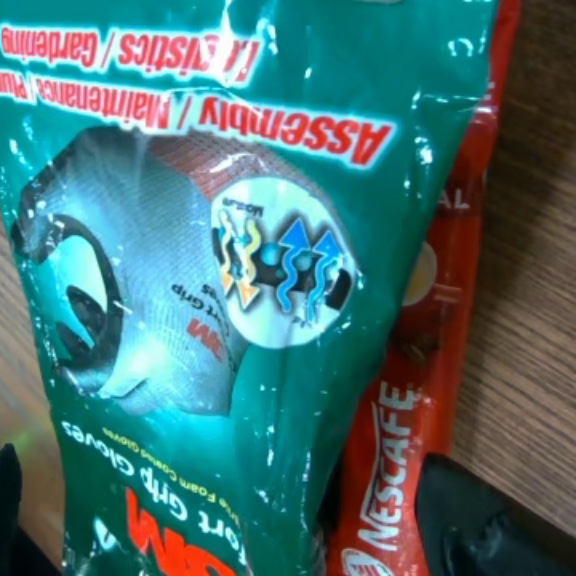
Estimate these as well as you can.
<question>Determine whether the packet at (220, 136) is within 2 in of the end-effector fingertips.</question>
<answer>no</answer>
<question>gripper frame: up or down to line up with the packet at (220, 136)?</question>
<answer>up</answer>
